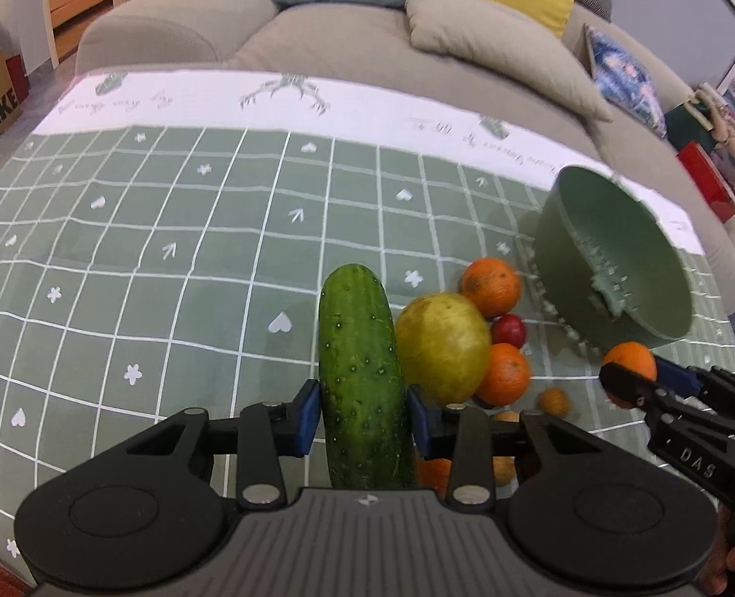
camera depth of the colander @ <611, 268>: 35.1 cm
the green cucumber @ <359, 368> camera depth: 14.1 cm
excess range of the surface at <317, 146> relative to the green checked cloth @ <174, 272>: 10.7 cm
